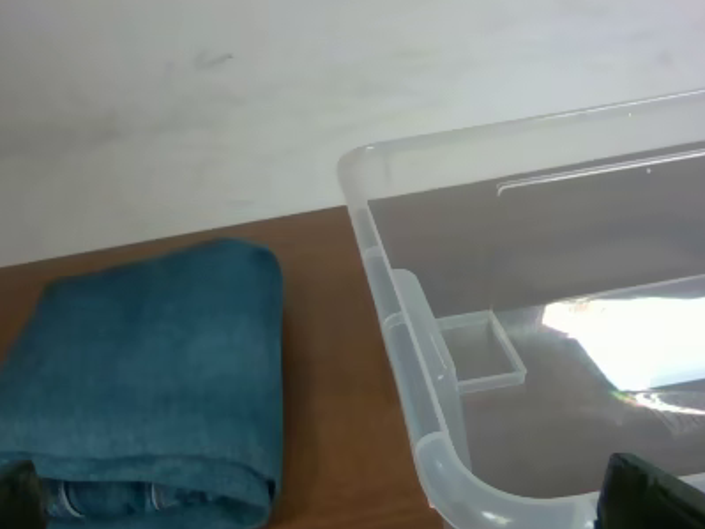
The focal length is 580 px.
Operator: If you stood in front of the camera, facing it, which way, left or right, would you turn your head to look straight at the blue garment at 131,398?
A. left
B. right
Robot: B
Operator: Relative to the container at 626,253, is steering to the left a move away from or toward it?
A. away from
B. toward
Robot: A
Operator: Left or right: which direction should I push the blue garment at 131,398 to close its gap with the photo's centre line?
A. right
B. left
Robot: A
